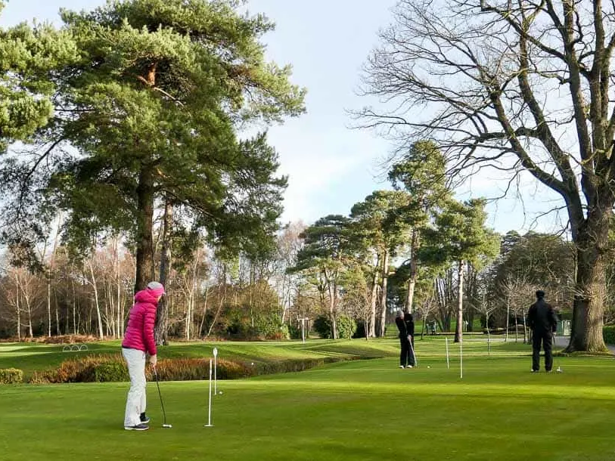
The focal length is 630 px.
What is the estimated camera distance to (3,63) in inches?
810

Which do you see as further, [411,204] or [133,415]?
[411,204]

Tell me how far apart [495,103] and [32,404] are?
19.1m

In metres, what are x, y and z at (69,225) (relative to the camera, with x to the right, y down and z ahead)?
(-9.73, -0.20, 25.89)

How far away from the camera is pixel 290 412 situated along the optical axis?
9635mm

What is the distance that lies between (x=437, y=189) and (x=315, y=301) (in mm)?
44860

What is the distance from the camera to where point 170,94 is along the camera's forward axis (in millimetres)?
27696

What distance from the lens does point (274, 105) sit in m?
28.8

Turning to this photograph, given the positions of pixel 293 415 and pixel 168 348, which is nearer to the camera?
pixel 293 415

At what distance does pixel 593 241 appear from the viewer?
77.6 feet

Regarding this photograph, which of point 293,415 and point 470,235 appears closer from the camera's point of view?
point 293,415

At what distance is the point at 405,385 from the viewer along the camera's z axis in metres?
13.6

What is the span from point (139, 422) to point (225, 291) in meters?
62.5

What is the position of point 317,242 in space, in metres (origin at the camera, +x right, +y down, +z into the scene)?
(1.00, 1.19, 64.18)

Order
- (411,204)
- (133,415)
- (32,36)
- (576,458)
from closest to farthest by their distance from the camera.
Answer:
(576,458) → (133,415) → (32,36) → (411,204)

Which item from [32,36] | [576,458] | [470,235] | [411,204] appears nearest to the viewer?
[576,458]

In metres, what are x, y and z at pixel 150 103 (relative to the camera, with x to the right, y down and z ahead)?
(-5.82, -4.69, 23.44)

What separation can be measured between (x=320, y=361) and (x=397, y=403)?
22704 millimetres

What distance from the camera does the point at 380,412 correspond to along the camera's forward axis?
9.44m

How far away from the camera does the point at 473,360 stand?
81.0 ft

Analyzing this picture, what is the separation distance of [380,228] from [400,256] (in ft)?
30.4

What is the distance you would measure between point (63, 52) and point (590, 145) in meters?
19.7

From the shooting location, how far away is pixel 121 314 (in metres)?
73.9
